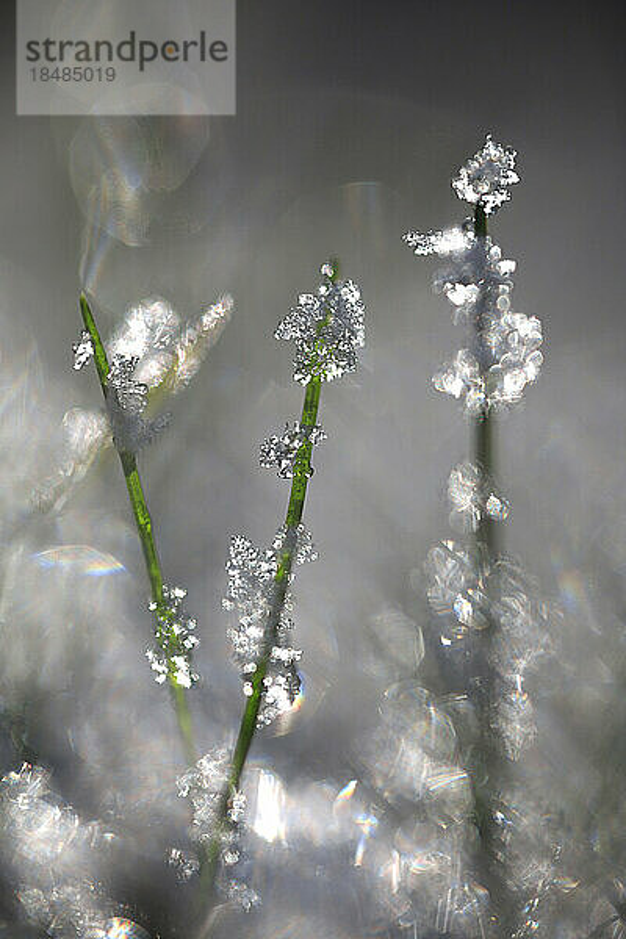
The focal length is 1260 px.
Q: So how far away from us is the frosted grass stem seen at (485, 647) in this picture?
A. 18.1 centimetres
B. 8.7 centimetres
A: B.
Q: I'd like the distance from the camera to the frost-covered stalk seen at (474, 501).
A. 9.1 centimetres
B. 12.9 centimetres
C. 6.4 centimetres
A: A.
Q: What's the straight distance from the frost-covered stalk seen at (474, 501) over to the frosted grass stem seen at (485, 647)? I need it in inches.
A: 0.4 inches
